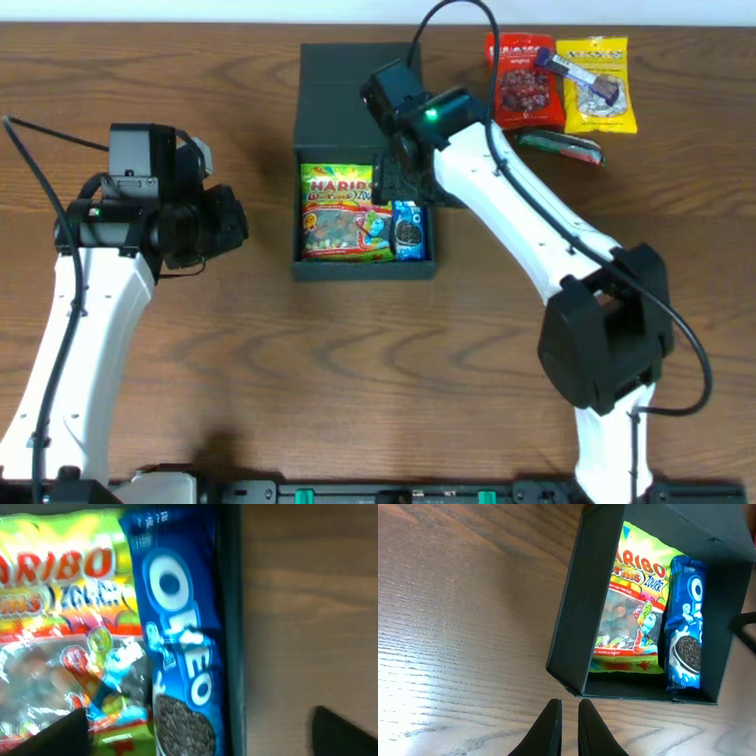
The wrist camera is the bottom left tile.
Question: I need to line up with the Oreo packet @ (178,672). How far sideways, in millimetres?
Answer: 10 mm to the left

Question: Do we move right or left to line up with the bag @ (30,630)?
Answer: left

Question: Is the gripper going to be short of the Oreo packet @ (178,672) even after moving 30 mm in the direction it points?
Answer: yes

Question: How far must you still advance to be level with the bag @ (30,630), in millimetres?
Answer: approximately 83 mm

